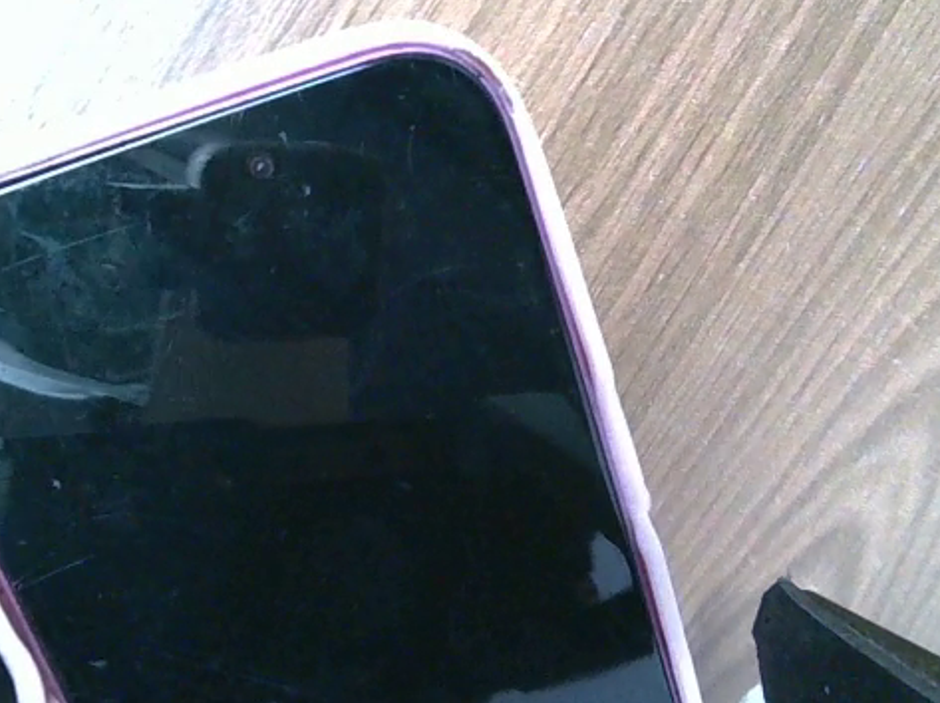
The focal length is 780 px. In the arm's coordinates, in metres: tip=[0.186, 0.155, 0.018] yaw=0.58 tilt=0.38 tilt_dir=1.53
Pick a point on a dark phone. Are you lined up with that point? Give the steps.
Dark phone: pixel (243, 370)
Going straight down, the gripper lands at: (384, 631)
Gap right in the picture ≈ -0.016 m
Gap up in the picture ≈ 0.034 m
Picture right, in the arm's axes = (cos(yaw), sin(yaw)) = (cos(0.58), sin(0.58)) = (0.836, 0.548)
Picture up, in the arm's axes = (-sin(yaw), cos(yaw)) = (-0.548, 0.836)
Move = gap right × picture right + gap up × picture up = -0.016 × (0.836, 0.548) + 0.034 × (-0.548, 0.836) = (-0.032, 0.020) m
Target = tip + move = (0.186, 0.155) + (-0.032, 0.020) = (0.154, 0.175) m
Length of the move = √((-0.032)² + 0.020²) = 0.038 m
Lined up (within 0.02 m)? 0.038 ≥ 0.02, so no
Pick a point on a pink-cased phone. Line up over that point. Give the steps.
Pink-cased phone: pixel (348, 50)
Going straight down, the gripper lands at: (384, 631)
Gap right in the picture ≈ -0.002 m
Gap up in the picture ≈ 0.070 m
Picture right, in the arm's axes = (cos(yaw), sin(yaw)) = (cos(0.58), sin(0.58)) = (0.836, 0.548)
Picture up, in the arm's axes = (-sin(yaw), cos(yaw)) = (-0.548, 0.836)
Move = gap right × picture right + gap up × picture up = -0.002 × (0.836, 0.548) + 0.070 × (-0.548, 0.836) = (-0.040, 0.057) m
Target = tip + move = (0.186, 0.155) + (-0.040, 0.057) = (0.146, 0.212) m
Length of the move = √((-0.040)² + 0.057²) = 0.070 m
Lined up before moving (within 0.02 m)? 0.070 ≥ 0.02, so no
